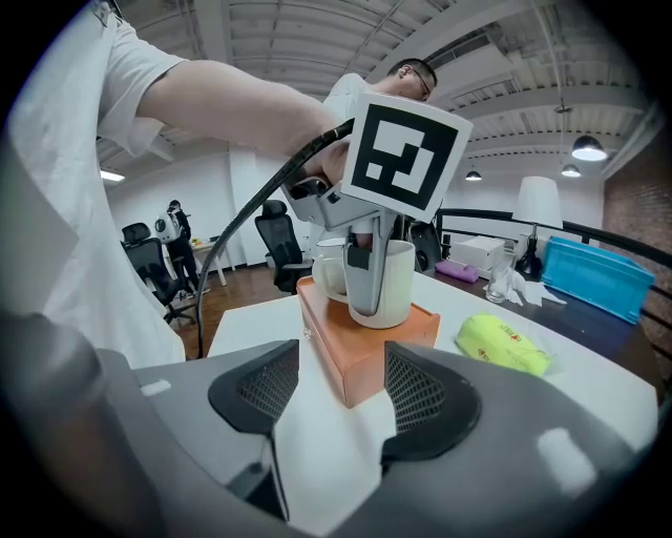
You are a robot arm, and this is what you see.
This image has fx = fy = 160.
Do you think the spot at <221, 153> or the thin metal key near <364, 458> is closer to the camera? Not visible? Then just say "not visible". not visible
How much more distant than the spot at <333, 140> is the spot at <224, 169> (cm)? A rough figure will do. Looks like 264 centimetres.
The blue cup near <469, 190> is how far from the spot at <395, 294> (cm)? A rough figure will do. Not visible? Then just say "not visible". not visible
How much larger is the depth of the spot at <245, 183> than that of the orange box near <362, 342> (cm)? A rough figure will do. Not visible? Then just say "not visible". About 275 centimetres further away.
